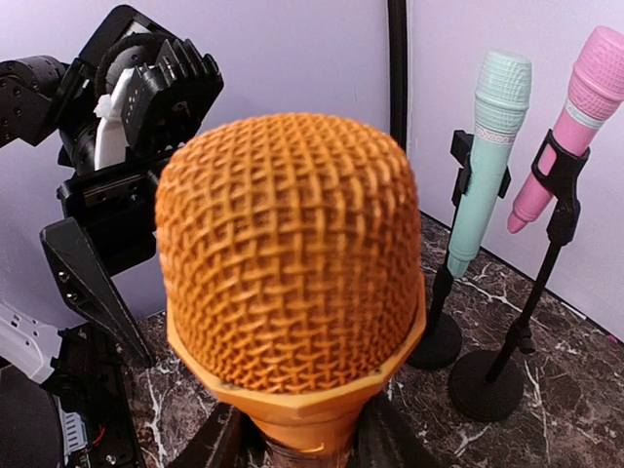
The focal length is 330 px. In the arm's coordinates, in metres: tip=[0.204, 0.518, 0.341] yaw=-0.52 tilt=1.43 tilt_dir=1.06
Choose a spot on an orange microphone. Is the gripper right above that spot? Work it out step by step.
Orange microphone: pixel (289, 214)
Where the gripper would land: (304, 404)
Gap right in the picture ≈ 0.004 m
Gap up in the picture ≈ -0.008 m (measured parallel to the ground, though from here the point appears above the landing spot)
Picture right, in the arm's axes = (cos(yaw), sin(yaw)) = (cos(-0.52), sin(-0.52)) = (0.868, -0.497)
Picture up, in the arm's axes = (-sin(yaw), cos(yaw)) = (0.497, 0.868)
Move = gap right * picture right + gap up * picture up = 0.004 * (0.868, -0.497) + (-0.008) * (0.497, 0.868) = (-0.001, -0.009) m
Target = tip + move = (0.204, 0.518) + (-0.001, -0.009) = (0.203, 0.509) m
Distance to move = sqrt((-0.001)^2 + (-0.009)^2) = 0.009 m
Lined up (within 0.02 m)? 0.009 < 0.02, so yes
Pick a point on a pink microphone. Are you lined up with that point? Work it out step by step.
Pink microphone: pixel (577, 114)
Where the gripper would land: (304, 404)
Gap right in the picture ≈ 0.202 m
Gap up in the picture ≈ 0.144 m
Picture right, in the arm's axes = (cos(yaw), sin(yaw)) = (cos(-0.52), sin(-0.52)) = (0.868, -0.497)
Picture up, in the arm's axes = (-sin(yaw), cos(yaw)) = (0.497, 0.868)
Move = gap right * picture right + gap up * picture up = 0.202 * (0.868, -0.497) + 0.144 * (0.497, 0.868) = (0.247, 0.025) m
Target = tip + move = (0.204, 0.518) + (0.247, 0.025) = (0.451, 0.543) m
Distance to move = sqrt(0.247^2 + 0.025^2) = 0.248 m
Lined up (within 0.02 m)? 0.248 >= 0.02, so no
